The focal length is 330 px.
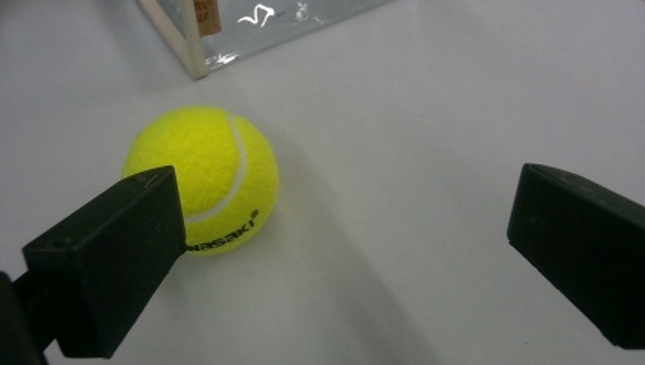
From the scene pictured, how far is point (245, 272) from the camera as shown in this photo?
0.545ft

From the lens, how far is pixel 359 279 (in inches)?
6.46

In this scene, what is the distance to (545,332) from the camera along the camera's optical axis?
0.493 feet

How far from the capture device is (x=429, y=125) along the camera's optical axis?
0.705 feet

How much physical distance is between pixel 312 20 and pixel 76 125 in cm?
19.0

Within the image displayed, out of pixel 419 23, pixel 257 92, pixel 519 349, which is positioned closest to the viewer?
pixel 519 349

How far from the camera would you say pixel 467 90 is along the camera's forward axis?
0.231m

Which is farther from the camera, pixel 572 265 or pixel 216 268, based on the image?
pixel 216 268

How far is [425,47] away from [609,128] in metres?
0.133

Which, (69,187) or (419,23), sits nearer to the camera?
(69,187)

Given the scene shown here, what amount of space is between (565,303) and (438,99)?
139 mm

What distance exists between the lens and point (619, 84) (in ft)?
0.763

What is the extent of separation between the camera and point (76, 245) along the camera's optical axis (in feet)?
0.181

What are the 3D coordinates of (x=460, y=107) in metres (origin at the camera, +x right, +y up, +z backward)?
(0.093, 0.051, -0.222)

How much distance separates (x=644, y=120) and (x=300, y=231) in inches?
9.25

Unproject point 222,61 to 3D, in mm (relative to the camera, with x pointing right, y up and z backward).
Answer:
(-73, 89, -244)

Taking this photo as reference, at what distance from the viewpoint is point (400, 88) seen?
0.760ft
